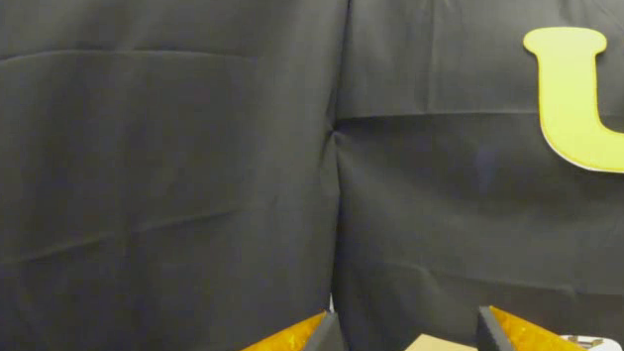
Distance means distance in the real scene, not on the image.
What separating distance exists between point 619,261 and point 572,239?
12.3 centimetres

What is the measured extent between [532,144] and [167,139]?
0.754m

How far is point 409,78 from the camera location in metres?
0.733

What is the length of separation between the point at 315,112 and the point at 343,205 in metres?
0.310

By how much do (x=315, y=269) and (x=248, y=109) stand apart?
0.510 meters

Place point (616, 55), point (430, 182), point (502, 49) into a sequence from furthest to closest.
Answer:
point (430, 182) → point (502, 49) → point (616, 55)

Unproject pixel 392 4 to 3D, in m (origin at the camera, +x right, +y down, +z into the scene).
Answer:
(0.195, -0.561, 0.769)

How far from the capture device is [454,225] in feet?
2.164

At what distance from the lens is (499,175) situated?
57.4 cm

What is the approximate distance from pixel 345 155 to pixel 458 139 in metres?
0.338

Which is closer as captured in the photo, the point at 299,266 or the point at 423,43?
the point at 423,43

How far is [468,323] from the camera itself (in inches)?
24.91

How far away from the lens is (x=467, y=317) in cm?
63.8

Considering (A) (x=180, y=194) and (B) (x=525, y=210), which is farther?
(A) (x=180, y=194)

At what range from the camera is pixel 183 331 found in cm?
63.2

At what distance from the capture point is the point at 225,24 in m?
0.668

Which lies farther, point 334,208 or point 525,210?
point 334,208

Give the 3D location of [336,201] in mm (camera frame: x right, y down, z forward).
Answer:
(68, 85, 899)

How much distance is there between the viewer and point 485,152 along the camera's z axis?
594mm

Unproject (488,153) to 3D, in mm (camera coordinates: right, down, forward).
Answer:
(369, -56, 590)

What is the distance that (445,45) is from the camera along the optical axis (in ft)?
2.157

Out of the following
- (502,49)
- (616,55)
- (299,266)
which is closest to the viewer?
(616,55)

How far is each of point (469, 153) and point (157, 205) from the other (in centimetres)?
68.5
